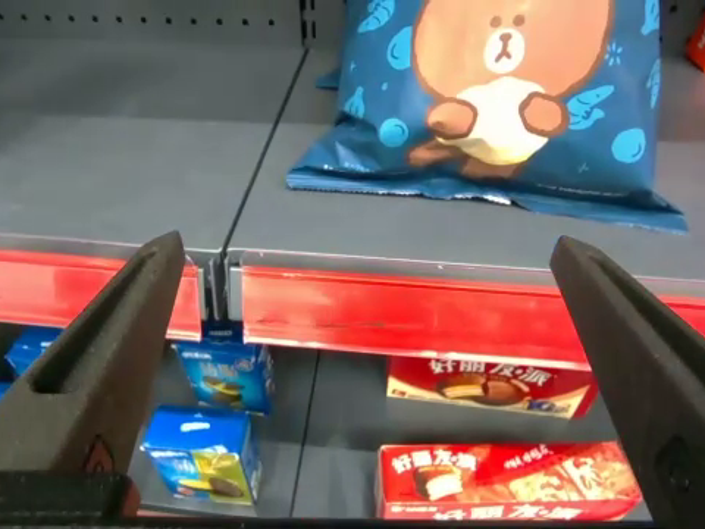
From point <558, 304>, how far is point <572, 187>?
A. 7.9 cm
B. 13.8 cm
A.
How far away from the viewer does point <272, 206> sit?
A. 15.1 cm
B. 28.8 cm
B.
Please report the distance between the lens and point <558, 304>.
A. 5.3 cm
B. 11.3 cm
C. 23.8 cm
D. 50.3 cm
C.
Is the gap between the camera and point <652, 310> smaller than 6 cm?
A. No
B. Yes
A.
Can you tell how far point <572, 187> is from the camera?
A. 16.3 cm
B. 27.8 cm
B.
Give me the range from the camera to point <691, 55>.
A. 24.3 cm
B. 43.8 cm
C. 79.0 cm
B.
